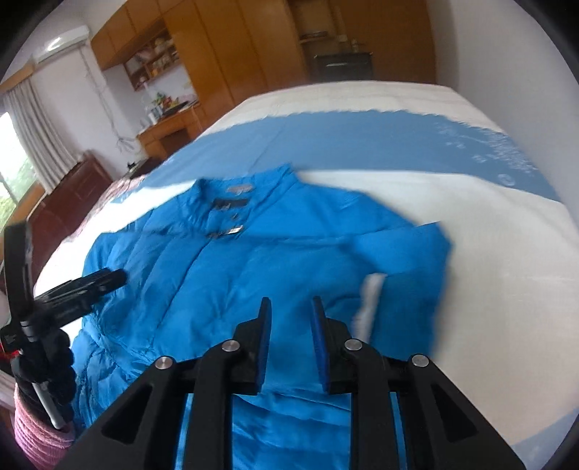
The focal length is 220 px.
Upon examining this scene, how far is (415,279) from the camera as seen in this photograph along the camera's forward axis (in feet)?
0.464

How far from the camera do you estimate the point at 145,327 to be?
0.546ft

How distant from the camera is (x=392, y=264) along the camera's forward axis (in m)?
0.156

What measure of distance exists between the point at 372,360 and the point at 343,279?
0.091 metres

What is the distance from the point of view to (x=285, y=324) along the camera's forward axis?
0.144m

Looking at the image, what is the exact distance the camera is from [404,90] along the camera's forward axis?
56.5 centimetres

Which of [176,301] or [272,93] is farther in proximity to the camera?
[272,93]

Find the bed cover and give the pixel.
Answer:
[507, 253]

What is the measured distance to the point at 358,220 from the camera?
0.212 metres

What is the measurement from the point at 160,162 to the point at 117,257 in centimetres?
265.7

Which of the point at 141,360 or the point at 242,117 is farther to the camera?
the point at 242,117

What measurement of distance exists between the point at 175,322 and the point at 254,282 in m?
0.078

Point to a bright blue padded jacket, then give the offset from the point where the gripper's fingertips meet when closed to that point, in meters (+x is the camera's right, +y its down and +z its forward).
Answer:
(253, 260), offset (-0.032, -0.024, 0.059)

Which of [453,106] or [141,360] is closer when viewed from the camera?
[141,360]

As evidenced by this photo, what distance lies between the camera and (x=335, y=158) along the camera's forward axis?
0.327 metres

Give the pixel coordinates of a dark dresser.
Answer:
(65,206)

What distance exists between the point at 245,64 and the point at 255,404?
211.9 centimetres

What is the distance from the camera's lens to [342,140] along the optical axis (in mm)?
363

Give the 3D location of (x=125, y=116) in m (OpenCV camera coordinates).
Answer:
(-2.054, -1.624, 1.843)

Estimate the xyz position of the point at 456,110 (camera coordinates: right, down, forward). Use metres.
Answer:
(0.472, -0.383, 0.405)
